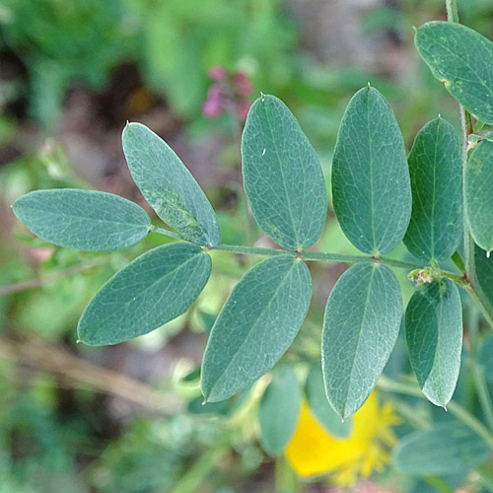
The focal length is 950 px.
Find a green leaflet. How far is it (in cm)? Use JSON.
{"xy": [372, 175], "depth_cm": 12.3}
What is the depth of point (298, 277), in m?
0.127
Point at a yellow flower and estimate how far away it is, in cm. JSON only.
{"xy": [345, 450], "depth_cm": 19.4}
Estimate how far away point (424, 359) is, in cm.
12.1
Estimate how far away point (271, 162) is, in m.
0.122
